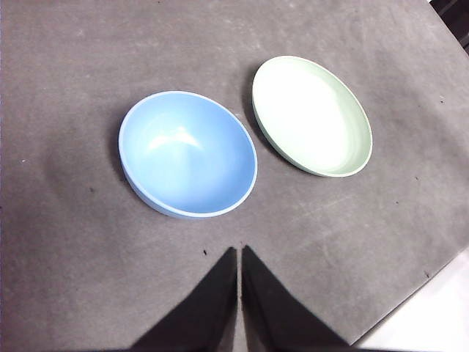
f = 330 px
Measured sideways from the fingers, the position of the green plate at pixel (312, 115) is 10.8 cm right.
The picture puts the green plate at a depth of 50.1 cm.
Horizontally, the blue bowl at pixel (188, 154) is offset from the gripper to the left.
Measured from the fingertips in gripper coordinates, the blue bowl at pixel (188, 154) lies 5.8 cm left, 3.5 cm down and 24.8 cm forward.
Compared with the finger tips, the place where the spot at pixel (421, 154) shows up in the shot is higher.
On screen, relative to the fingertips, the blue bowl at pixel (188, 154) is higher.
